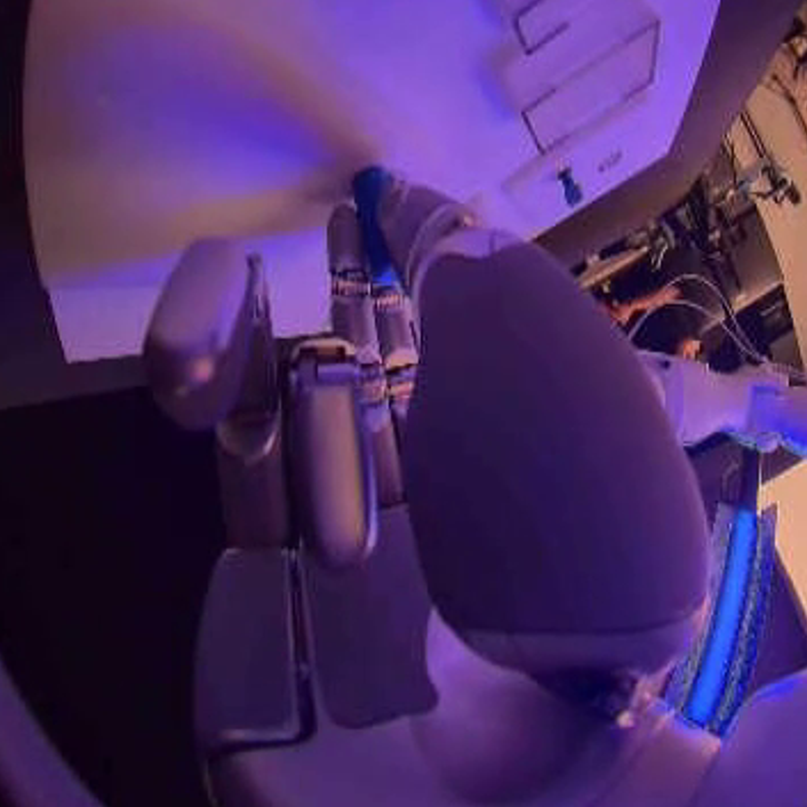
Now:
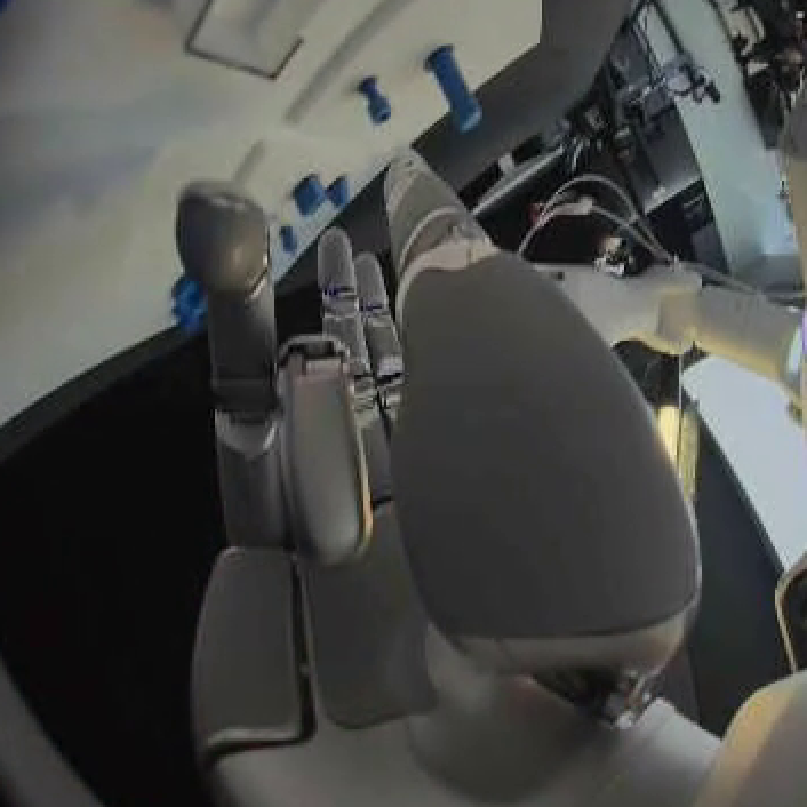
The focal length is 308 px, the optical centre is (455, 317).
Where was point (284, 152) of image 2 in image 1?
[486, 207]
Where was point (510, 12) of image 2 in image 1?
[658, 130]
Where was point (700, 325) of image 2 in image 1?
[784, 423]
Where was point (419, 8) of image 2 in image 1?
[615, 122]
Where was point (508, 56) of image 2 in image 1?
[644, 162]
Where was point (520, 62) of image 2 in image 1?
[648, 168]
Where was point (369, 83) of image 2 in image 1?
[565, 170]
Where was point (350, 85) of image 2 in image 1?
[553, 168]
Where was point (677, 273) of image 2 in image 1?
[767, 372]
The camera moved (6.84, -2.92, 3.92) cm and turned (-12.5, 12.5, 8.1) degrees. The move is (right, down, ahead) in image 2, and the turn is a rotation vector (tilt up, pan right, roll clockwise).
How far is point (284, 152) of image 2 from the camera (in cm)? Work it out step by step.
In image 1: (486, 207)
Lens distortion: too large to triangulate
Depth by eye ≈ 16.1 cm
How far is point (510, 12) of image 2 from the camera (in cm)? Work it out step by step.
In image 1: (658, 130)
Lens distortion: too large to triangulate
Depth by eye ≈ 17.2 cm
